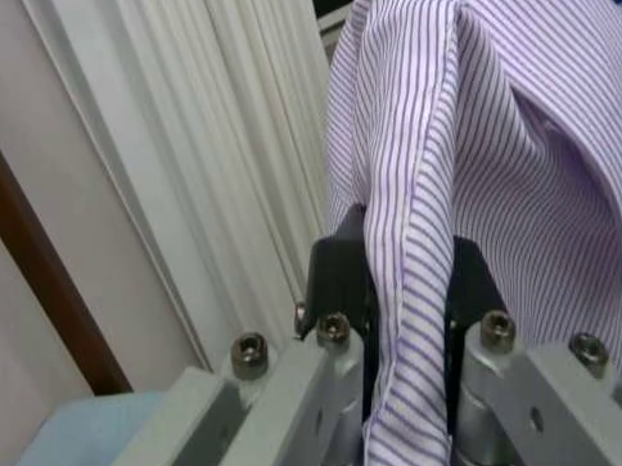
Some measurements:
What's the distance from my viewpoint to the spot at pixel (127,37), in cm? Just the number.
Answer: 93.7
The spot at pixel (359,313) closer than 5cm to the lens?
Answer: no
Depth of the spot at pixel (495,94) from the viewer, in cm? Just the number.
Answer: 13.6
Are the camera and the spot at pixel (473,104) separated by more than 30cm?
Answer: no
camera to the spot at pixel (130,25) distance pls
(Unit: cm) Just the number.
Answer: 92.3
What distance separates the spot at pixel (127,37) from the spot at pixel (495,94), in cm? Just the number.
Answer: 96.4
